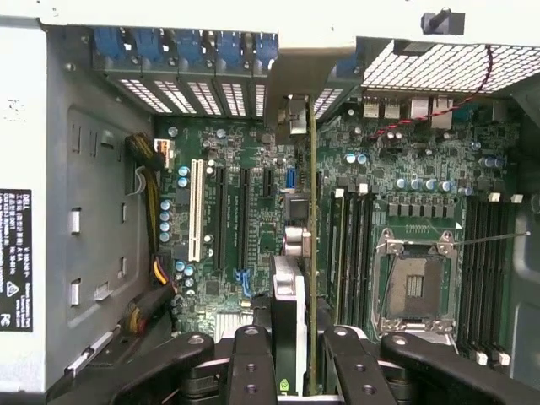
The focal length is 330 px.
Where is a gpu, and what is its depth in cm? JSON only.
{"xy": [288, 309], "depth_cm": 11.9}
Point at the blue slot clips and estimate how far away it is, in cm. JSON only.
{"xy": [181, 42], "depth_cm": 16.6}
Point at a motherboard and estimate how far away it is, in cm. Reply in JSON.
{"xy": [405, 169], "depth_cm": 29.6}
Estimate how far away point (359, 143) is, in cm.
29.4
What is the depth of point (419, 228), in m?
0.298
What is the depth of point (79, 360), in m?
0.176
